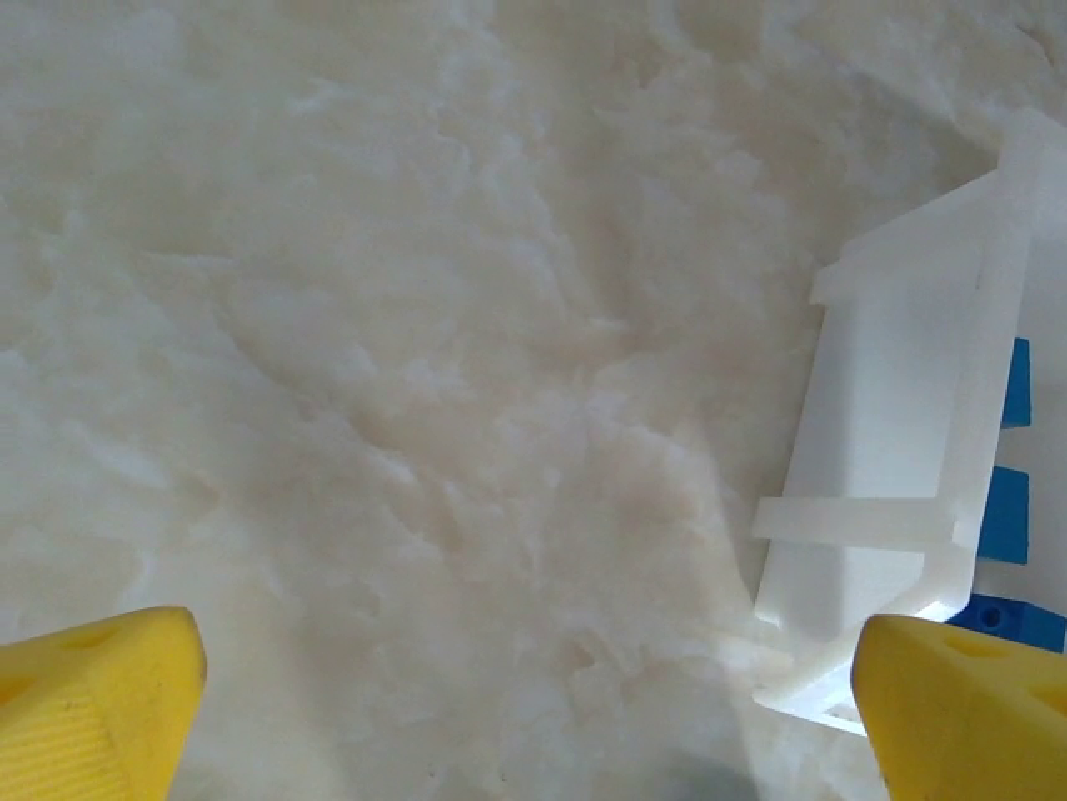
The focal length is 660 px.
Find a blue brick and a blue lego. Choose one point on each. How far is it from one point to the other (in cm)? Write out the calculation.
Blue brick: at (1017, 416), depth ~ 22.7 cm
Blue lego: at (1006, 524), depth ~ 21.9 cm
Offset in the image plane ~ 3.8 cm
Depth offset = 22.7 - 21.9 = 0.8 cm
Straight-line distance = sqrt(offset in the image plane**2 + depth offset**2) = sqrt(3.8**2 + 0.8**2) = 3.9 cm
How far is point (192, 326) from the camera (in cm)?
18.5
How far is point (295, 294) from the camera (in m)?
0.194
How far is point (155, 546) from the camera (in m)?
0.175
